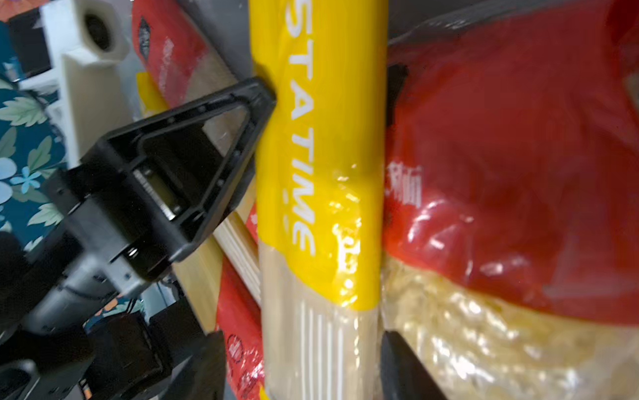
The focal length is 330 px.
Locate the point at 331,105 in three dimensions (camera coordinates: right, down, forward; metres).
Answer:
(0.004, -0.031, 0.114)

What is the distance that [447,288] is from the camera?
0.117m

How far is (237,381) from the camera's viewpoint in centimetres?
30.3

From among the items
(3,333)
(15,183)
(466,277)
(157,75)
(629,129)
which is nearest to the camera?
(629,129)

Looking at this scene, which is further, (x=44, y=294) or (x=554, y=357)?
(x=44, y=294)

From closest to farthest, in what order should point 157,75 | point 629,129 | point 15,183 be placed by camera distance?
point 629,129
point 157,75
point 15,183

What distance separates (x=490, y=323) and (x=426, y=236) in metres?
0.029

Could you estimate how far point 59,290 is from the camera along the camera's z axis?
0.180m

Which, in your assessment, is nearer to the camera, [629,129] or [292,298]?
[629,129]

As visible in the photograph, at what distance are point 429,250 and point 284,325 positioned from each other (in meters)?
0.096

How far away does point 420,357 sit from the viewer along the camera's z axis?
0.440 ft

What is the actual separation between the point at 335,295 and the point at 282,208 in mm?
43

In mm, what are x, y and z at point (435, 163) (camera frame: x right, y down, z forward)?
(36, -11, 108)

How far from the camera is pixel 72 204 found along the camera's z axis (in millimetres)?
146

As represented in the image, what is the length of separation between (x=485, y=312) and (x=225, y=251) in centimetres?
22.8

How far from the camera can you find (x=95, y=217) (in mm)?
144

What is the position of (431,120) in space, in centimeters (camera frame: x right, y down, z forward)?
(3.5, -2.4, 10.7)

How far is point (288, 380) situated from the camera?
194 millimetres

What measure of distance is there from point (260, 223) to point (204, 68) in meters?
0.134

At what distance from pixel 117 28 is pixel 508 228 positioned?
0.212 meters

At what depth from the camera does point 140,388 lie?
1.151ft

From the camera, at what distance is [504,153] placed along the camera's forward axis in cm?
9.7

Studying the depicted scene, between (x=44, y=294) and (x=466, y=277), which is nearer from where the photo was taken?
(x=466, y=277)
